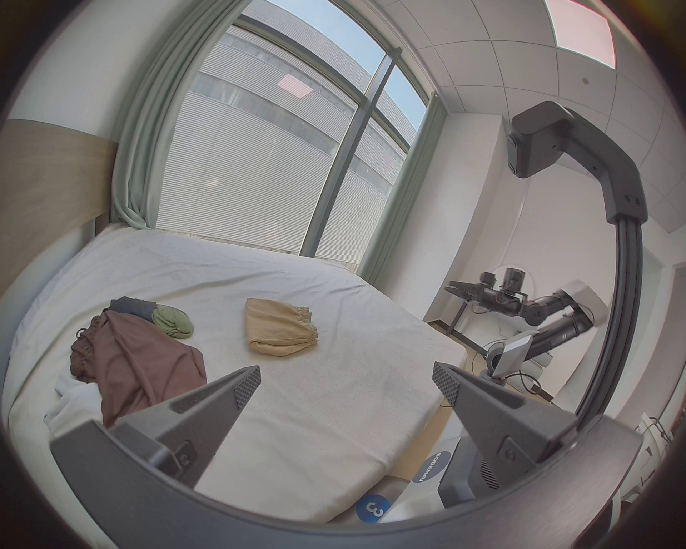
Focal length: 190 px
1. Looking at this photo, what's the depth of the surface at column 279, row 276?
The depth is 40.9 in.
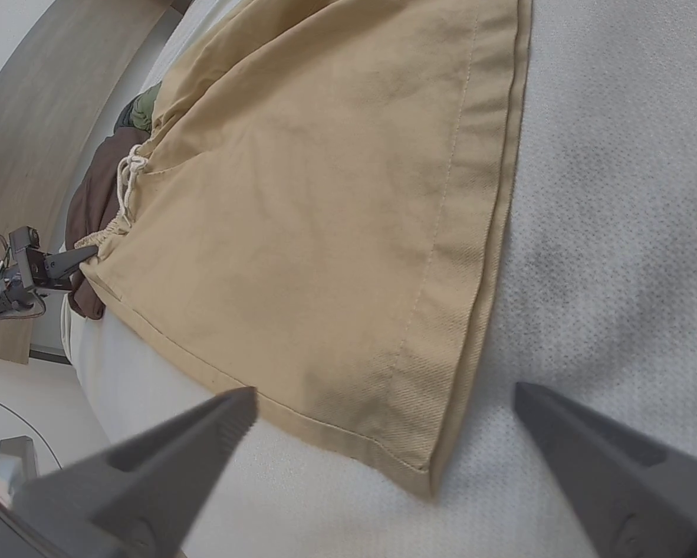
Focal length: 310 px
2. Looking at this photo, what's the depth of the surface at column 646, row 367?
The depth is 2.1 in.
